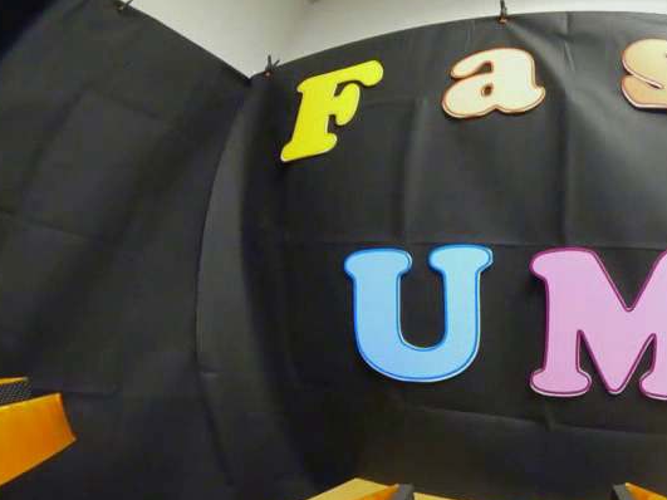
Of the spot at pixel (643,243) and the spot at pixel (347,434), the lower depth value goes to the spot at pixel (643,243).
The distance from the camera to the spot at pixel (467,309) comes out to 29.1 inches.
The direct distance between the spot at pixel (347,434) and the spot at pixel (334,299) works out to 14.2 inches.
Of the two, the spot at pixel (334,299) and the spot at pixel (444,459), the farther is the spot at pixel (334,299).
